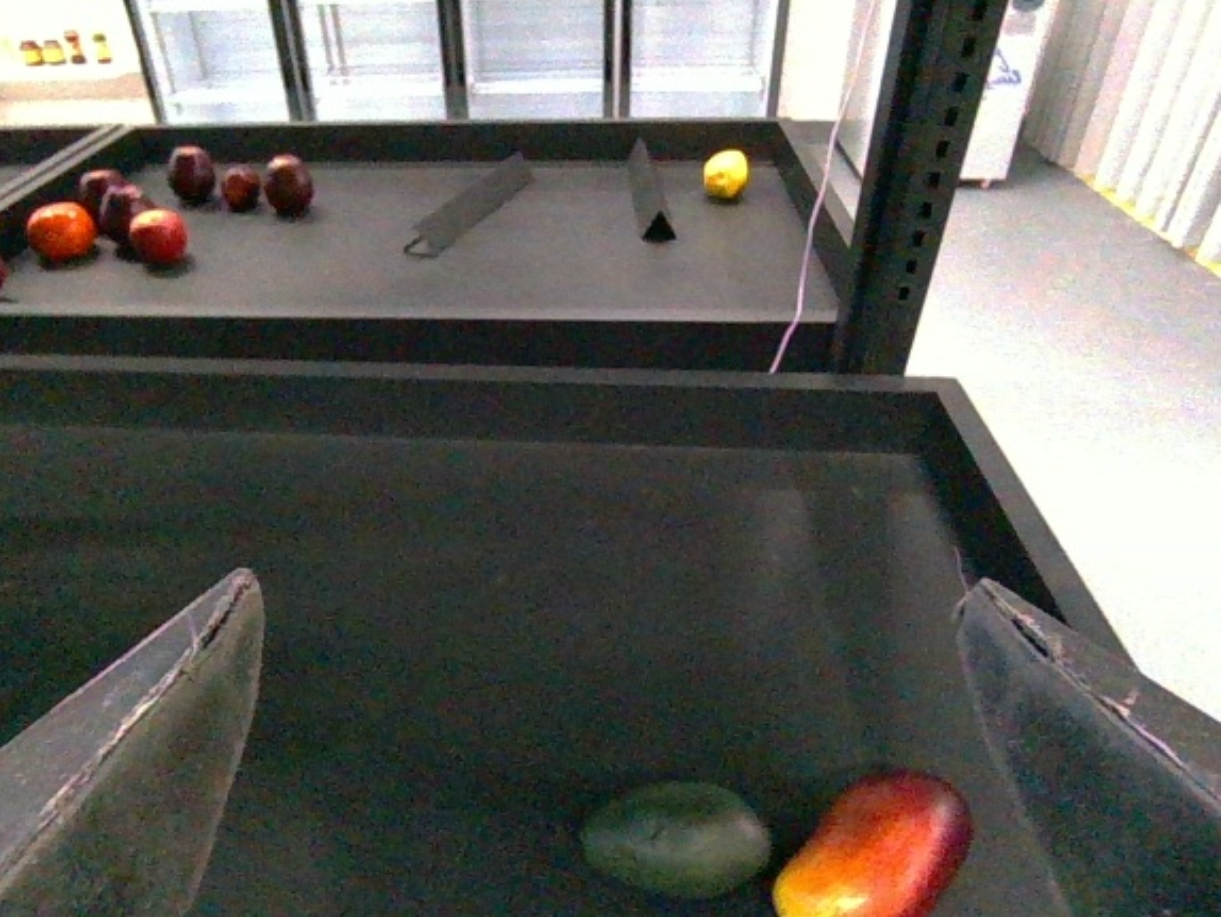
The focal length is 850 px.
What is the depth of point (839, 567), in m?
0.679
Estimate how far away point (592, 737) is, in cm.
54.5
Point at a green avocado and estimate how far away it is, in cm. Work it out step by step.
Location: (683, 841)
Edges: (581, 841), (768, 841)
Size in pixels = 768 - 581 = 187 px
Actual size ≈ 10.1 cm
Distance = focal length * actual size / size in pixels = 850 * 10.1 / 187 = 45.9 cm
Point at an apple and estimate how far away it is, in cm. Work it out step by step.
Location: (160, 237)
Edges: (130, 237), (186, 237)
Size in pixels = 186 - 130 = 56 px
Actual size ≈ 7.5 cm
Distance = focal length * actual size / size in pixels = 850 * 7.5 / 56 = 113.8 cm
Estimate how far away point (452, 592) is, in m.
0.663
